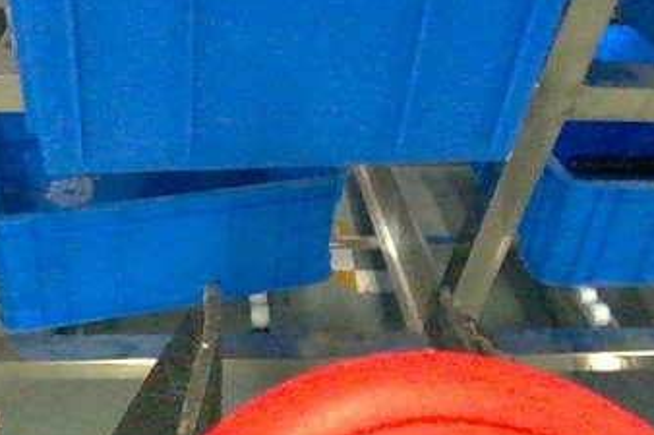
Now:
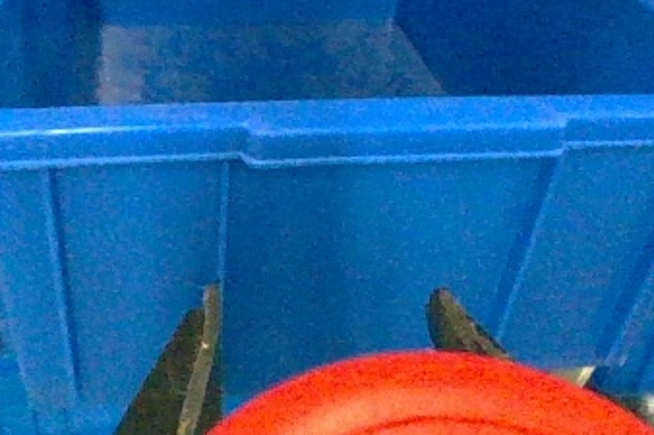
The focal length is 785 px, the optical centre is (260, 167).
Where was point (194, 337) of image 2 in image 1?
on the gripper
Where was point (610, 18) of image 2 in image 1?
out of view
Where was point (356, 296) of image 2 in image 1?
[294, 74]
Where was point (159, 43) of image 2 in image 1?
out of view
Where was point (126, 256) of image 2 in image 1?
[122, 27]
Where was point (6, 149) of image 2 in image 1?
out of view
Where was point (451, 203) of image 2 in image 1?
out of view
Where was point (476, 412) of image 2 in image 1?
on the gripper
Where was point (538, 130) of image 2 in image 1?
out of view
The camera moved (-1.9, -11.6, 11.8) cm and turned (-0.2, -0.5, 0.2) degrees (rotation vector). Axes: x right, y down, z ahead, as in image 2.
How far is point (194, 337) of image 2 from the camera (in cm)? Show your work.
In image 1: it moves with the camera, so can't triangulate
Depth by eye ≈ 9.0 cm
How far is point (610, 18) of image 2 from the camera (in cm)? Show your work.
In image 1: out of view, so can't triangulate
Depth by eye ≈ 43.3 cm
